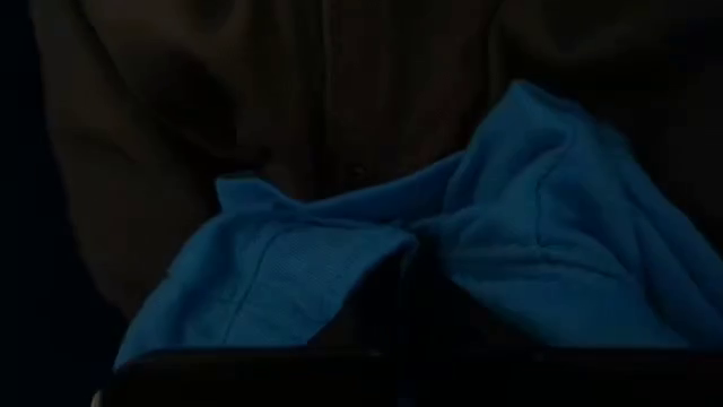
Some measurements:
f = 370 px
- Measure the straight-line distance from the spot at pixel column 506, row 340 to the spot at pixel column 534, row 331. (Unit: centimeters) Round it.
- About 4 cm
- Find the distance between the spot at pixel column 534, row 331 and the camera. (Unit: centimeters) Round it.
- About 9 cm
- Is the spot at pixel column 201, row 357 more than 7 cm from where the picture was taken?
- Nope
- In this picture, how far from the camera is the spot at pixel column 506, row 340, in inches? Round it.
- About 2 in
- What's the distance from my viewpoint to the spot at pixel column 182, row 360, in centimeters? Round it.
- About 3 cm
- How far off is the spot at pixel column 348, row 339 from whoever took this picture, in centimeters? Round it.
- About 6 cm
